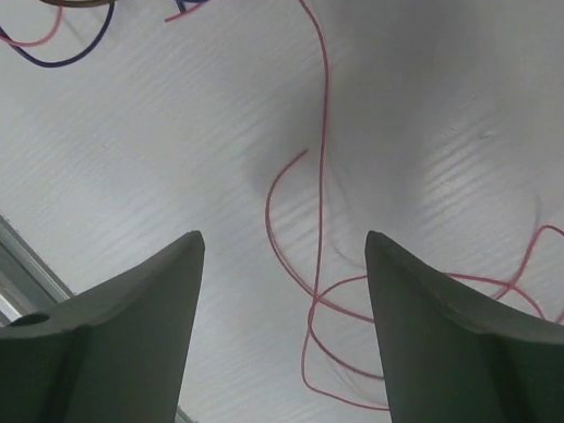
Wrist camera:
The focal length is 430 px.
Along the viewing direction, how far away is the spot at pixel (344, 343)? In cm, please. 20.4
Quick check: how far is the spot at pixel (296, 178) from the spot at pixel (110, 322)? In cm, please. 11.2
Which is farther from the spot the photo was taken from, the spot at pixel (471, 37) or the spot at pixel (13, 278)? spot at pixel (13, 278)
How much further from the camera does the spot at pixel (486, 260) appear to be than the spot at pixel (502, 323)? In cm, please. 10.0
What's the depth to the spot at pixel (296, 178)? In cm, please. 17.7
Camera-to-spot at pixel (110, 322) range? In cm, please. 7.7
